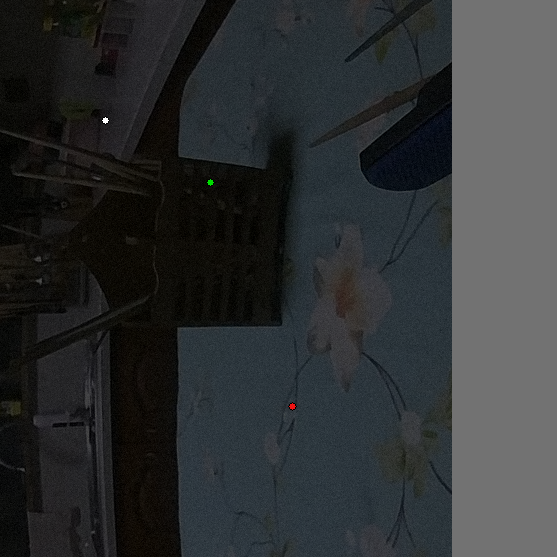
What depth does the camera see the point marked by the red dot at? About 412 millimetres
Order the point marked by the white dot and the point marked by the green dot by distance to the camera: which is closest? The point marked by the green dot
